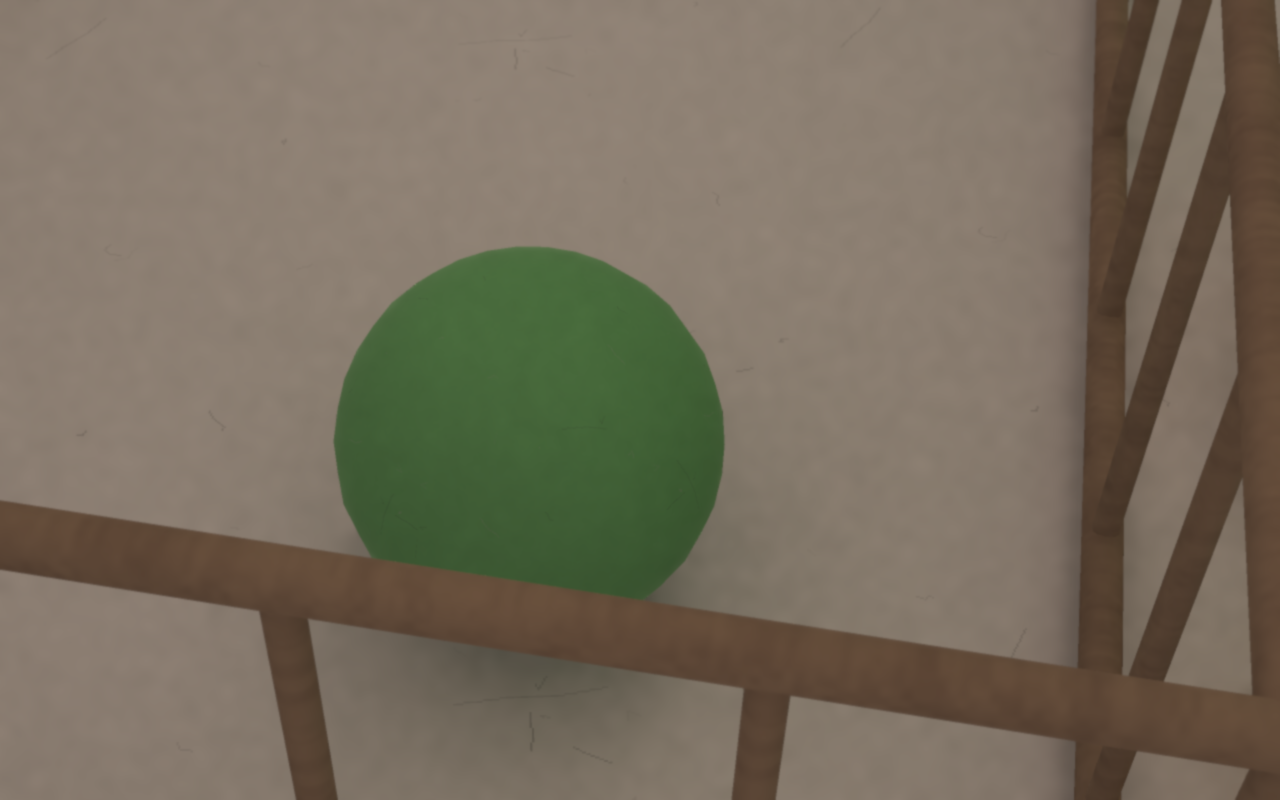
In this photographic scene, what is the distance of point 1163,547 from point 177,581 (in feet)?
0.599

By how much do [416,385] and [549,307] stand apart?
0.068ft

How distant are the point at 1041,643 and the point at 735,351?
76mm

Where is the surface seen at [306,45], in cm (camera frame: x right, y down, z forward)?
(-6.7, -7.1, 39.6)

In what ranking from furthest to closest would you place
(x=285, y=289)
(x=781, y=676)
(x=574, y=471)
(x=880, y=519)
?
(x=285, y=289)
(x=880, y=519)
(x=574, y=471)
(x=781, y=676)

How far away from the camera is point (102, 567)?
0.182 metres

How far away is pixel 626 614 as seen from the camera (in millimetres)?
178

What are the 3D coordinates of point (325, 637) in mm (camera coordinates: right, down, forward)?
(-48, 36, 297)

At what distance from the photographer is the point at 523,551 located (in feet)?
0.863

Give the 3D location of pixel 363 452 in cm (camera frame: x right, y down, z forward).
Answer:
(-3.8, 0.7, 27.0)

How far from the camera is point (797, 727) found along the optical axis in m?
0.289

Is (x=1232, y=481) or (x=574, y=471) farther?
(x=574, y=471)

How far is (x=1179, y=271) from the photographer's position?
26.4cm

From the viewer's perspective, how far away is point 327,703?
11.40 inches

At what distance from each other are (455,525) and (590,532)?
1.8 cm

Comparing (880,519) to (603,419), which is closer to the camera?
(603,419)

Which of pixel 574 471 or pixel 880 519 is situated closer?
pixel 574 471

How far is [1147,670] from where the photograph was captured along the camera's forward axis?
24.8 centimetres

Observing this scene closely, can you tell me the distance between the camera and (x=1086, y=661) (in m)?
0.290

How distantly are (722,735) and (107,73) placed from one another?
0.630 ft

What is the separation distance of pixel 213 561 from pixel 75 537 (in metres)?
0.013

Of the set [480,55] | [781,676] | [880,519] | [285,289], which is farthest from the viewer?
[480,55]

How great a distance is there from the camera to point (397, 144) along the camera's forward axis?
1.233 feet
